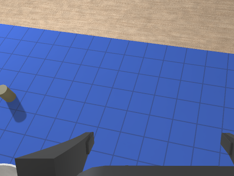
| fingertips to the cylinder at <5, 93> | 44.0 centimeters |
